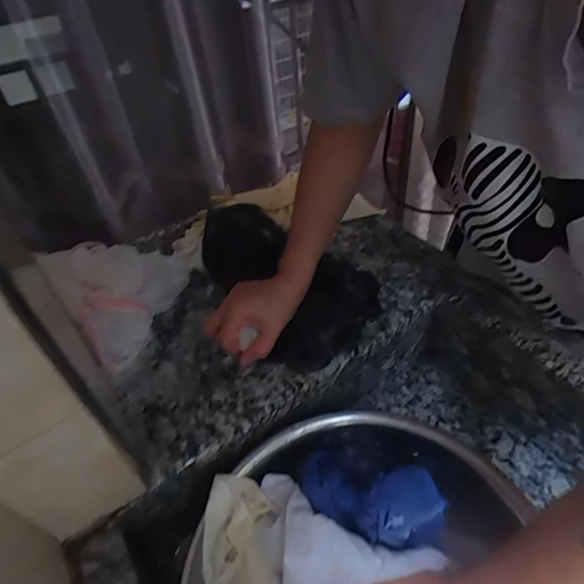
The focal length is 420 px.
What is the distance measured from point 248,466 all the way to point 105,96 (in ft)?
2.796

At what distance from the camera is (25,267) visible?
537 millimetres

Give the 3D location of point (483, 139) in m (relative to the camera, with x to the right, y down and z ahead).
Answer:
(0.134, -0.106, 0.291)

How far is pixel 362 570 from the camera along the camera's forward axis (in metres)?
0.418

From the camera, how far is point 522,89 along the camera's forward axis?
248 mm

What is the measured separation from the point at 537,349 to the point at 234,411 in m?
0.356

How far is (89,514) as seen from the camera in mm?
378

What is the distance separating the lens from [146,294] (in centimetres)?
57.1

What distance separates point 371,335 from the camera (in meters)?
0.529

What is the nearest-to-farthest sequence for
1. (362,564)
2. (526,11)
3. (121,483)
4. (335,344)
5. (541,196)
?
(526,11), (541,196), (121,483), (362,564), (335,344)

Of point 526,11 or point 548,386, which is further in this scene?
point 548,386

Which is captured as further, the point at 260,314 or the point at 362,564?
the point at 260,314

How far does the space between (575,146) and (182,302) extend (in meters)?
0.484

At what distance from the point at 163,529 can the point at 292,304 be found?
1.000ft

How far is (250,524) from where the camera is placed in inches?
17.93

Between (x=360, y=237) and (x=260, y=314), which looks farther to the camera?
(x=360, y=237)

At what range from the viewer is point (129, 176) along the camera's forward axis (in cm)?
90.9

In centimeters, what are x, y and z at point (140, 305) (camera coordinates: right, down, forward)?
(-20.4, 1.8, 55.7)

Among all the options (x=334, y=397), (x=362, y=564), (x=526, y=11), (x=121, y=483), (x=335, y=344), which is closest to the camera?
(x=526, y=11)

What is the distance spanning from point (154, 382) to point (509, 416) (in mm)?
485

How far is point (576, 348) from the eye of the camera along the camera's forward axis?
18.98 inches

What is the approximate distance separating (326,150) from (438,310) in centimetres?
27.3

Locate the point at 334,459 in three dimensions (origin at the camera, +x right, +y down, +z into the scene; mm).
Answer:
(49, 194, 489)
